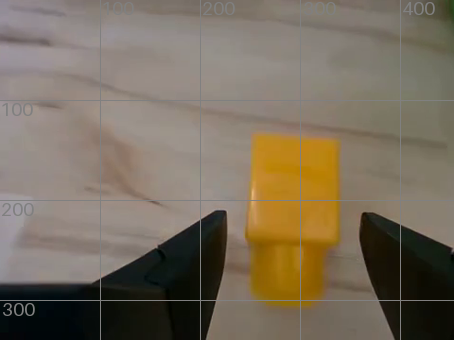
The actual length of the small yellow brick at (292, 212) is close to 0.061 m.
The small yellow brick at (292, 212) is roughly 0.032 m across.
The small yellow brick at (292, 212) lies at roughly 0.107 m from the camera.
